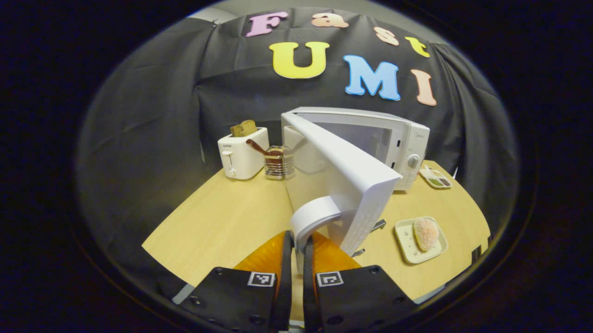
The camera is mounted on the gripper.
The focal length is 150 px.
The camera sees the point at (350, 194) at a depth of 90 millimetres.
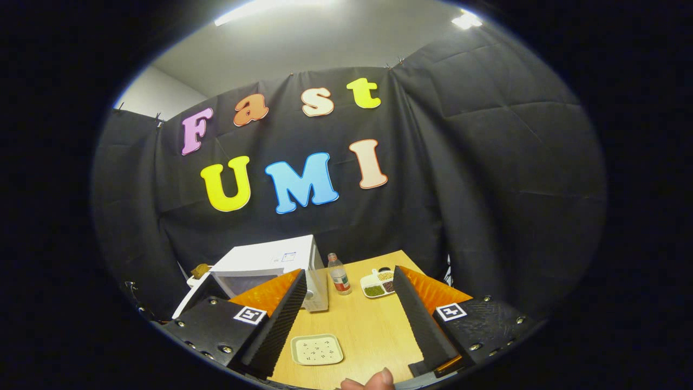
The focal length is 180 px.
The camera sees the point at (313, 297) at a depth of 459 millimetres.
